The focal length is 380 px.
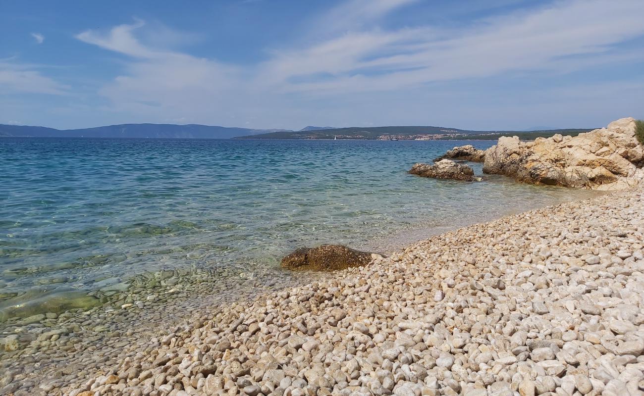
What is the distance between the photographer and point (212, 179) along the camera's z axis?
69.1 ft

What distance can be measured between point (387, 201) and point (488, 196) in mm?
5223

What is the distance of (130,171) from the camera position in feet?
78.2

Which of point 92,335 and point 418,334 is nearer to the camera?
point 418,334

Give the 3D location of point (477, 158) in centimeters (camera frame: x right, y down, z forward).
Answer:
(1543, -396, 3775)

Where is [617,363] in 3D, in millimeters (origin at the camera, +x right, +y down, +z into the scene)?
(2477, 1382, 3180)

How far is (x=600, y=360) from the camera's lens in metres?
3.24

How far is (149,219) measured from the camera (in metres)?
11.4

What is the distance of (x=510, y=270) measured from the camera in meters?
5.69

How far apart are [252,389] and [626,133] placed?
78.1 ft

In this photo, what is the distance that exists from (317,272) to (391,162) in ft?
102

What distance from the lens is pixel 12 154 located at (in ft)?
133

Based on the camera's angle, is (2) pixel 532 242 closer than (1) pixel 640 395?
No

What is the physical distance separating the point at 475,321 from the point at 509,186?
18.3 metres

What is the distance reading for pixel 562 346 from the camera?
11.9ft

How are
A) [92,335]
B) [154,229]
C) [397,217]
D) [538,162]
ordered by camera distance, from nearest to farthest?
[92,335]
[154,229]
[397,217]
[538,162]

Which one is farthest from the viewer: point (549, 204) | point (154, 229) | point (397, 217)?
point (549, 204)

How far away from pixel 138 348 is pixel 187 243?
461 cm

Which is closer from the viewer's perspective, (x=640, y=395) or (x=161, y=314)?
(x=640, y=395)

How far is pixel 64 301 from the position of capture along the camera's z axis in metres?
6.25

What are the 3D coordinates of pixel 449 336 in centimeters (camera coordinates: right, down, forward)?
(136, 148, 405)

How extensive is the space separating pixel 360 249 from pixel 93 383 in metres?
6.18

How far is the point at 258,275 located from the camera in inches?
296
